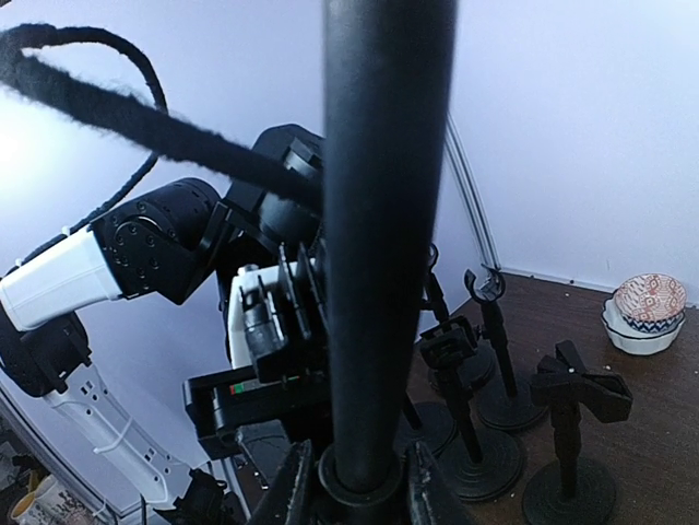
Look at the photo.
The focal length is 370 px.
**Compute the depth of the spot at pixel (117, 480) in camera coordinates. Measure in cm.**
51.3 centimeters

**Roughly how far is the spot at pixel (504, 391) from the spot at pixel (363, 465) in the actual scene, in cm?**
49.8 centimeters

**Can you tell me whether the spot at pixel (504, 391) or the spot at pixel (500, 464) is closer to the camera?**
The spot at pixel (500, 464)

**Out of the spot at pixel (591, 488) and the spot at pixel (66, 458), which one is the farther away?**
The spot at pixel (66, 458)

